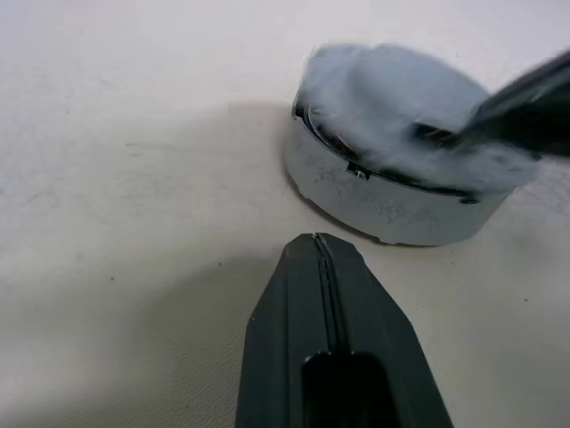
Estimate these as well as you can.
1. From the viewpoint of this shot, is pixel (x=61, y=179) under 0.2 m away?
yes
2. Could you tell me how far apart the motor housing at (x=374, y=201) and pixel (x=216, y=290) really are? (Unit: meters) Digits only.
0.06
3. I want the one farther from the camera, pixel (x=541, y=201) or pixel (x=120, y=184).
pixel (x=541, y=201)
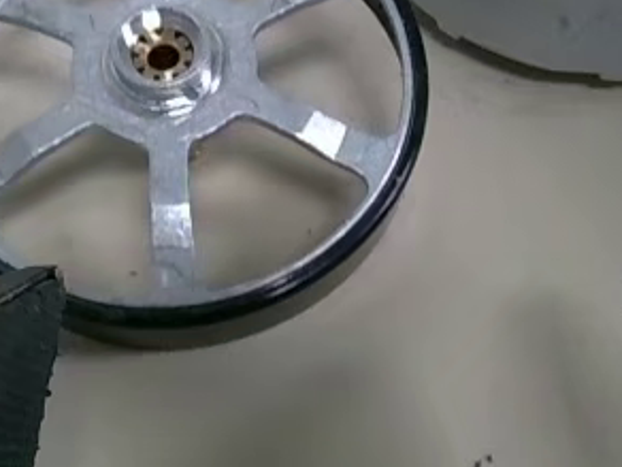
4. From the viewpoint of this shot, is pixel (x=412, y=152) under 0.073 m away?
no
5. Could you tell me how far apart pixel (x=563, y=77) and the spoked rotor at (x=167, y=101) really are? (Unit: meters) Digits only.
0.09
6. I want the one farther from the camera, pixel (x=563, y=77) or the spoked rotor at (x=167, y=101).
pixel (x=563, y=77)
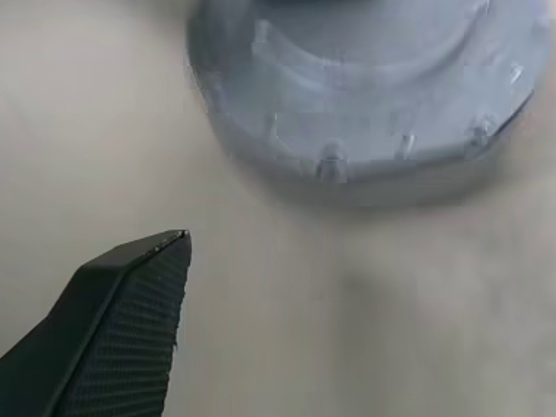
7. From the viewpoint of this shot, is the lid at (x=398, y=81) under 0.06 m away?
no
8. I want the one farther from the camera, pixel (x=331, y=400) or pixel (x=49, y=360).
pixel (x=331, y=400)
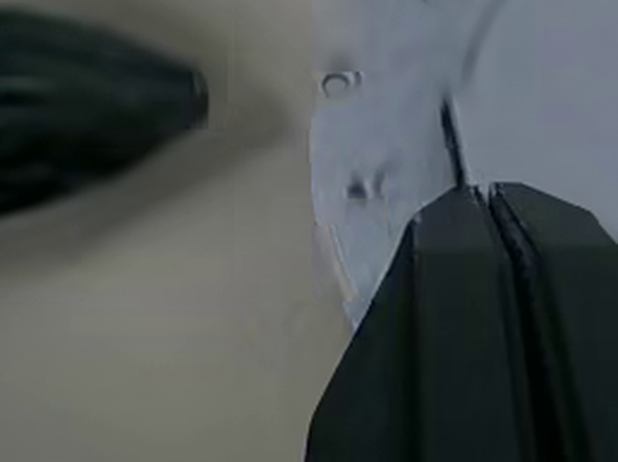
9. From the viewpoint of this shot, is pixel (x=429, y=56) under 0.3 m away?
yes
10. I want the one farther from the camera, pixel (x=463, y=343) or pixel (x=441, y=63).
pixel (x=441, y=63)
